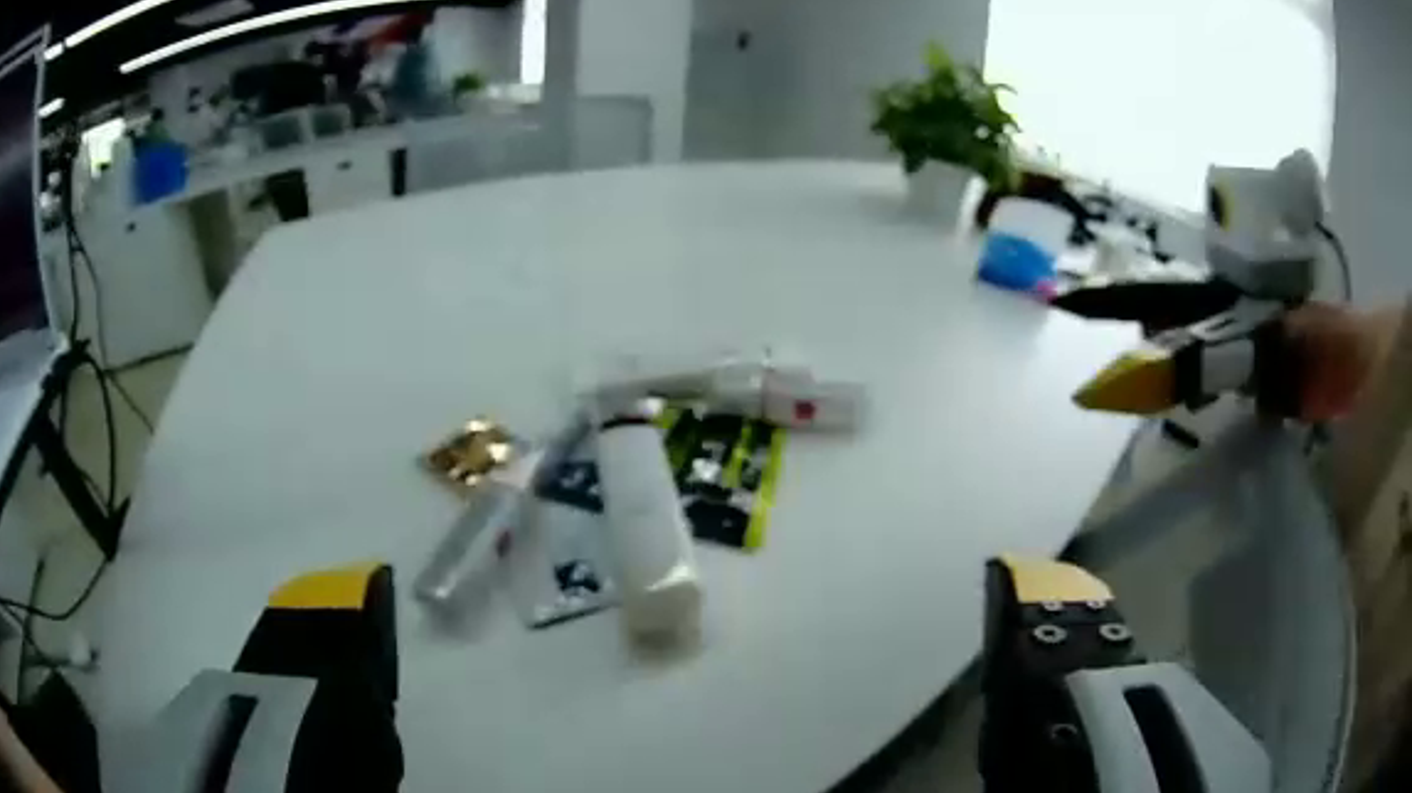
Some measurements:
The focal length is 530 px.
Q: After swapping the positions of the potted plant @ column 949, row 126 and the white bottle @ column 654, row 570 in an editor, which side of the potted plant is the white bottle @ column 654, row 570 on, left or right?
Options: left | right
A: right
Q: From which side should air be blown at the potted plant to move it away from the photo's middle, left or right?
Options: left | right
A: left
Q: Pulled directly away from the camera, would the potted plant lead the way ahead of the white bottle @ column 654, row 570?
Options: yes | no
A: yes
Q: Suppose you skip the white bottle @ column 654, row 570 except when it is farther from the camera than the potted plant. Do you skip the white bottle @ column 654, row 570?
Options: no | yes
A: yes
